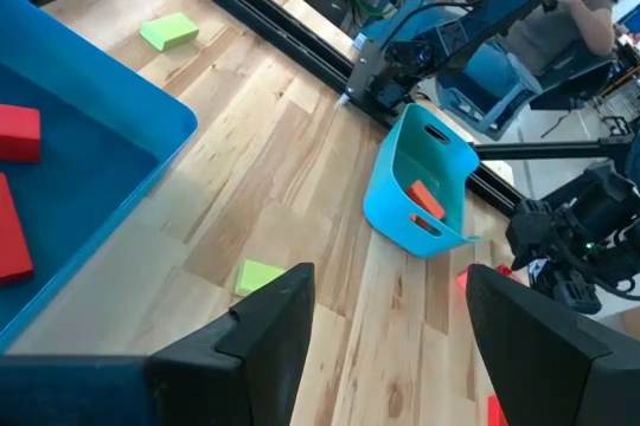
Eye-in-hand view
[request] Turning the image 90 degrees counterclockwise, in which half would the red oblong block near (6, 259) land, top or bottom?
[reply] Bottom.
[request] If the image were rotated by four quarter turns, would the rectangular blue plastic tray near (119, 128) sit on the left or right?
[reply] Left.
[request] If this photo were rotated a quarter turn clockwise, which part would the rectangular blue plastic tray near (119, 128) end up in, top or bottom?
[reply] Top.
